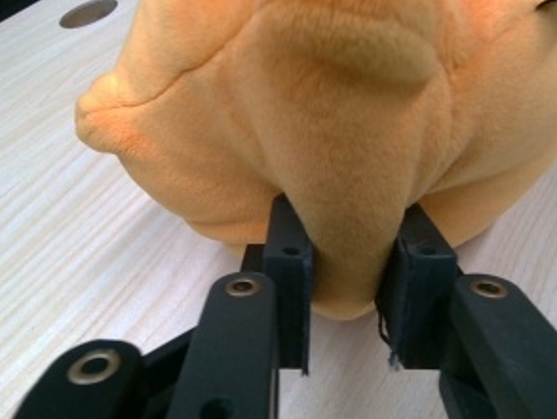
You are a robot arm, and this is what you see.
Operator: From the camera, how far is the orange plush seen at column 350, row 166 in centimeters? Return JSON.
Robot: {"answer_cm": 7.4}
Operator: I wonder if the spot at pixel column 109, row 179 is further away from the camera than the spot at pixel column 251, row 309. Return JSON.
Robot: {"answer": true}
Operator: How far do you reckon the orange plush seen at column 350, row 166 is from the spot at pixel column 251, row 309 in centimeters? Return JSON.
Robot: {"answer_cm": 3.0}
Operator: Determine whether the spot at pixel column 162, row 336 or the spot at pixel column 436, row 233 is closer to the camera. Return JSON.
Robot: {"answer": "spot at pixel column 436, row 233"}
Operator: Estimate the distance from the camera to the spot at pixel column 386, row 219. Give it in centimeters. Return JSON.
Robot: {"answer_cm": 7.9}
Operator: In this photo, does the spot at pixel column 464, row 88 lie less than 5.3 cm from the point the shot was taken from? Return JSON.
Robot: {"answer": false}
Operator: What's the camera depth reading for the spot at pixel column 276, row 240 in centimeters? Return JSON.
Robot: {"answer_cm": 8.1}
